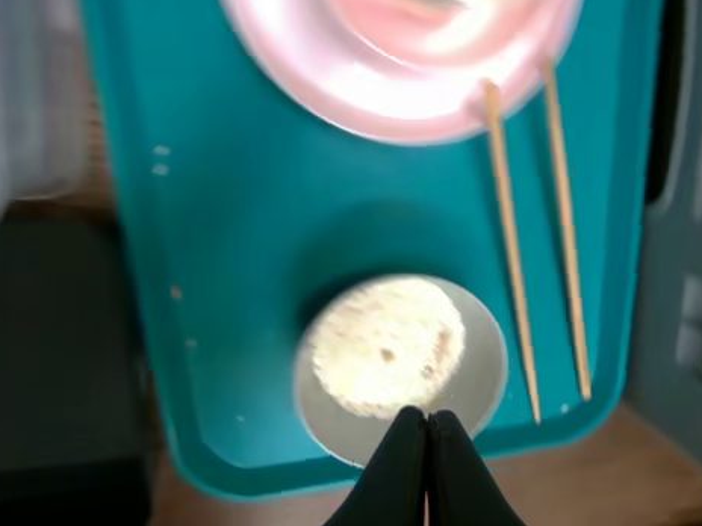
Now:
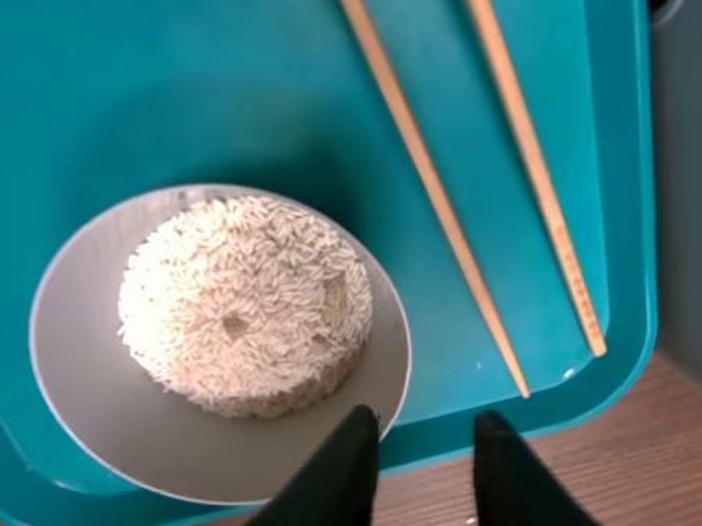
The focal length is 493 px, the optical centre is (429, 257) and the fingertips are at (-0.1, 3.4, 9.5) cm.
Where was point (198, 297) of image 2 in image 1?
[368, 335]
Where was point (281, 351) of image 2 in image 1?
[407, 375]
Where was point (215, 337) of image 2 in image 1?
[374, 362]
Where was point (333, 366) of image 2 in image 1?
[432, 389]
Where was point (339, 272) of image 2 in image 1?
[450, 329]
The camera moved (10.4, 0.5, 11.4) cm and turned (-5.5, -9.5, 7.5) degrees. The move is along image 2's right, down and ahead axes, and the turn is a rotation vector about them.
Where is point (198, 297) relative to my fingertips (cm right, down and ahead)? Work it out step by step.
In image 1: (368, 335)
Lens distortion: small
Corrected for the turn = (368, 335) rotated by (5.5, 9.5, -7.5) degrees = (458, 289)
Parallax in x = 458 - 198 = 260 px
Pixels from centre = 458 - 429 = 29 px
Depth = (focal length · move right - pixels from centre · move ahead) / parallax = (493 · 10.4 - 29 · 11.4) / 260 = (5127.2 - 330.6) / 260 = 4796.6 / 260 = 18.4 cm
Right of the camera = (x - centre x) · depth / focal length = (198 - 429) · 18.4 / 493 = -8.6 cm
Down from the camera = (y - centre y) · depth / focal length = (297 - 257) · 18.4 / 493 = 1.5 cm
From the fingertips = (right, down, depth) - fingertips = (-8.6, 1.5, 18.4) - (-0.1, 3.4, 9.5) = (-8.5, -1.9, 8.9) cm
Would closing now pinch that exact spot? no
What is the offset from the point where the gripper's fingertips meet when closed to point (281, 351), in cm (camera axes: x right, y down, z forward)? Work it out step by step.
In image 1: (407, 375)
Lens distortion: small
Corrected for the turn = (407, 375) rotated by (5.5, 9.5, -7.5) degrees = (501, 323)
Parallax in x = 501 - 281 = 220 px
Pixels from centre = 501 - 429 = 72 px
Depth = (focal length · move right - pixels from centre · move ahead) / parallax = (493 · 10.4 - 72 · 11.4) / 220 = (5127.2 - 820.8) / 220 = 4306.4 / 220 = 19.6 cm
Right of the camera = (x - centre x) · depth / focal length = (281 - 429) · 19.6 / 493 = -5.9 cm
Down from the camera = (y - centre y) · depth / focal length = (351 - 257) · 19.6 / 493 = 3.7 cm
From the fingertips = (right, down, depth) - fingertips = (-5.9, 3.7, 19.6) - (-0.1, 3.4, 9.5) = (-5.8, 0.3, 10.1) cm
Would closing now pinch that exact spot? no
